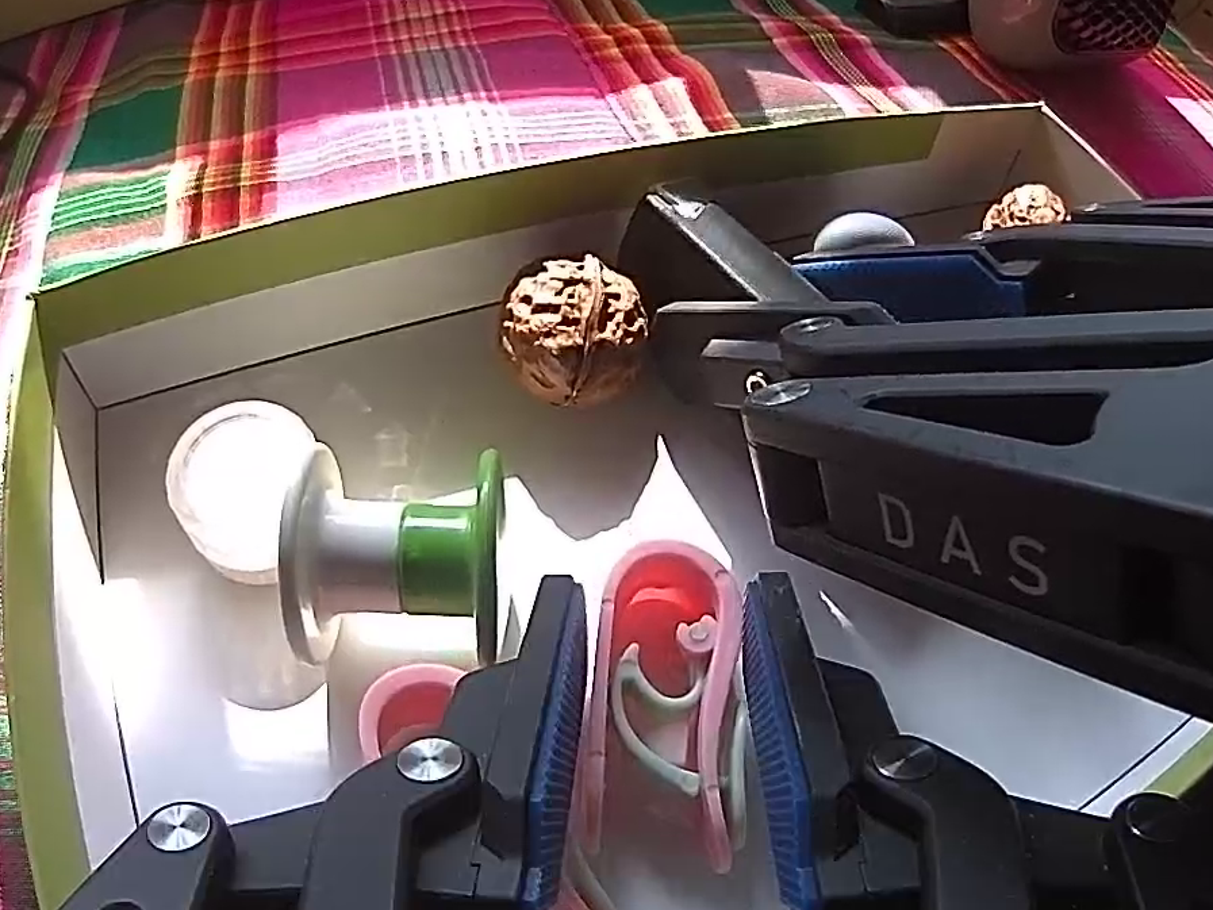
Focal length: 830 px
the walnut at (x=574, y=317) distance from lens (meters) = 0.145
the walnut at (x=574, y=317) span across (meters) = 0.027
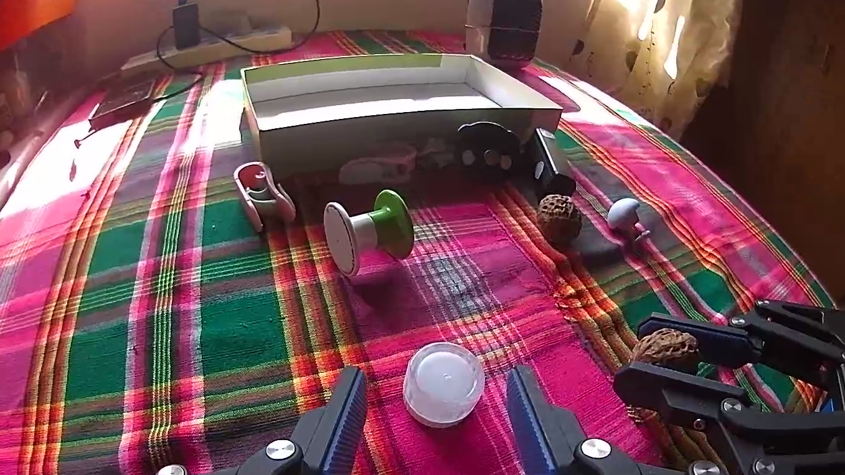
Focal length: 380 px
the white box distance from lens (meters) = 0.210
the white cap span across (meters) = 0.026
